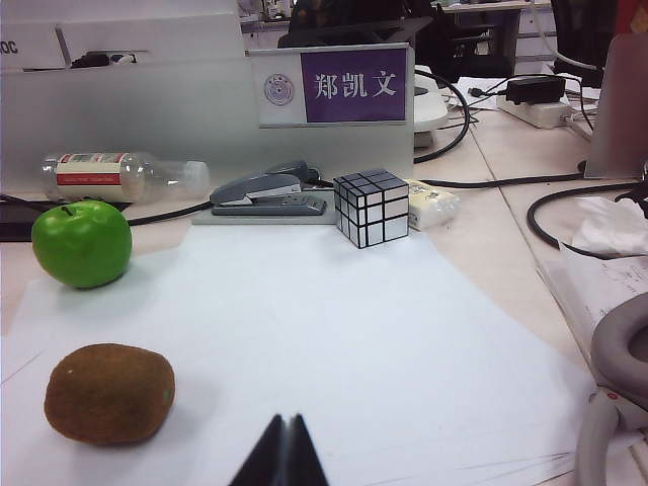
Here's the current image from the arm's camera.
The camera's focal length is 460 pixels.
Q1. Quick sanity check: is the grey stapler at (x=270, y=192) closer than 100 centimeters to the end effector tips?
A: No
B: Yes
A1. B

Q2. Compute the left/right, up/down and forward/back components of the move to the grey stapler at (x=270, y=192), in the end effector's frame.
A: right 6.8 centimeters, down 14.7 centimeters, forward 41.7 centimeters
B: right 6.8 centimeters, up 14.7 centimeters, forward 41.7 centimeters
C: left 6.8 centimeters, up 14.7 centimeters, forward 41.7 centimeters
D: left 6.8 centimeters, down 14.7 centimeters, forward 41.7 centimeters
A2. D

